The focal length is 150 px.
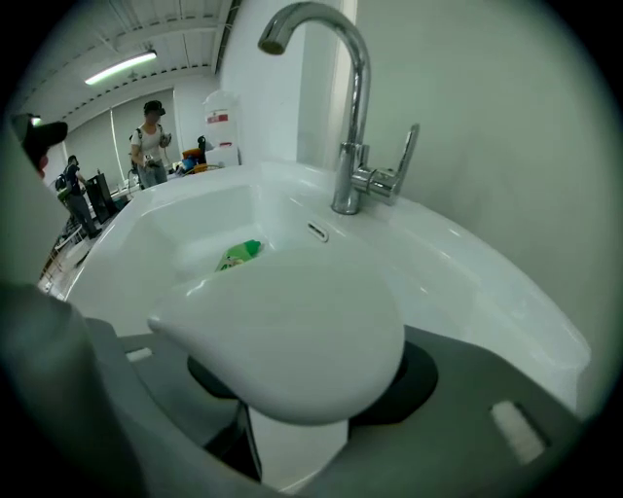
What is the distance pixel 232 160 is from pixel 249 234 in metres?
1.104

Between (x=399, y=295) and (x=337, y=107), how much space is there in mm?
519

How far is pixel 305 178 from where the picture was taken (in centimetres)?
34.5

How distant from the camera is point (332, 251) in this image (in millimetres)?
216

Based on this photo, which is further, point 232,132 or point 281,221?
point 232,132

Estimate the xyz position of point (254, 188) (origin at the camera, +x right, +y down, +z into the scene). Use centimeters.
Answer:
(-16.8, -15.9, 39.6)

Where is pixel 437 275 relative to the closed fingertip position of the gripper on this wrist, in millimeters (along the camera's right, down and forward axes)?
(162, -12, 41)

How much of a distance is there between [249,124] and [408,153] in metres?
0.945

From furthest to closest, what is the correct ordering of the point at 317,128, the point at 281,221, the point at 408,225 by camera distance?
the point at 317,128 → the point at 281,221 → the point at 408,225

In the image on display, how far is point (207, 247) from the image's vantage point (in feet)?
1.109

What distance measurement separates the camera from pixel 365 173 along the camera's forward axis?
18.5 centimetres

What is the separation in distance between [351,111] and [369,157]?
251 mm

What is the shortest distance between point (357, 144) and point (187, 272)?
41.7 centimetres

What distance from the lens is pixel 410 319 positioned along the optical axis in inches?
5.51

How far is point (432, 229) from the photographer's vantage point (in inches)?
6.76

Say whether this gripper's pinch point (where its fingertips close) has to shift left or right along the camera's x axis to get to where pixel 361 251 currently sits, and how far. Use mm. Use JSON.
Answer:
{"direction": "right", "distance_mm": 70}

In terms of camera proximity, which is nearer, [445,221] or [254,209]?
[445,221]

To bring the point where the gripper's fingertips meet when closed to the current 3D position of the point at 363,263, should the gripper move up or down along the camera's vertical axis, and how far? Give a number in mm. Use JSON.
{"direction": "up", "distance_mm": 27}

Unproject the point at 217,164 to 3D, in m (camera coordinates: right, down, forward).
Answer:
(-0.811, -0.667, 1.041)

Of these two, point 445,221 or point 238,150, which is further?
point 238,150

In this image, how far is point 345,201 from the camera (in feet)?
0.749

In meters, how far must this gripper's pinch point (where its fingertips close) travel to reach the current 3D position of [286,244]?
0.220

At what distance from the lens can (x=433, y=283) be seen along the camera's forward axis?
14.1 cm

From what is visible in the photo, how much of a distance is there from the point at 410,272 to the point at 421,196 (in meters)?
0.245

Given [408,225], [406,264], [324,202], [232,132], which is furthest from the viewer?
[232,132]

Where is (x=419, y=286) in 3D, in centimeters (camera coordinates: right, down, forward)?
(11.8, 4.8, 13.9)

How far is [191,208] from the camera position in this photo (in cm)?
32.0
